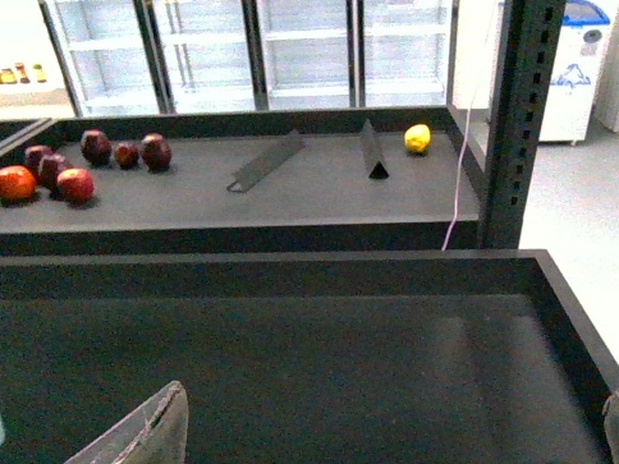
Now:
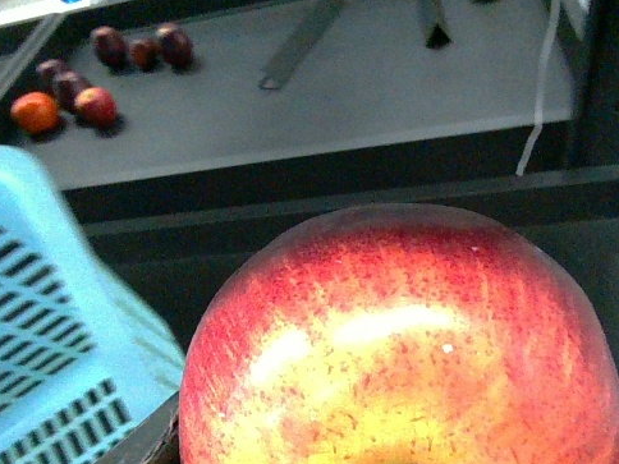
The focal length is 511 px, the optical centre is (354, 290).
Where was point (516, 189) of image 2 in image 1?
[438, 258]
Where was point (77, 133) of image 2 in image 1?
[49, 204]
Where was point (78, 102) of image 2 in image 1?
[60, 178]
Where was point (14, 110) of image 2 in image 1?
out of view
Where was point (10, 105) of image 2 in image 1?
out of view
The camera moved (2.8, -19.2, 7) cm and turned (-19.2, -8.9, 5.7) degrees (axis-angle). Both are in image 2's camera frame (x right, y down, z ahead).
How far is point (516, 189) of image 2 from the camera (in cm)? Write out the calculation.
In image 1: (438, 258)
Lens distortion: small
Without the rotation = (438, 258) rotated by (19.2, 8.9, -5.7) degrees = (521, 56)
Parallax in y = 56 - 189 = -133 px
Pixels from centre = 56 - 290 = -234 px
Depth = (focal length * move down - pixels from centre * move ahead) / parallax = (511 * (-19.2) - (-234) * 7) / (-133) = (-9811.2 - (-1638)) / (-133) = -8173.2 / (-133) = 61.5 cm
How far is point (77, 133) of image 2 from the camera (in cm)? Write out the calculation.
In image 1: (49, 204)
Lens distortion: small
Without the rotation = (49, 204) rotated by (19.2, 8.9, -5.7) degrees = (107, 55)
Parallax in y = 55 - 133 = -78 px
Pixels from centre = 55 - 290 = -235 px
Depth = (focal length * move down - pixels from centre * move ahead) / parallax = (511 * (-19.2) - (-235) * 7) / (-78) = (-9811.2 - (-1645)) / (-78) = -8166.2 / (-78) = 104.7 cm
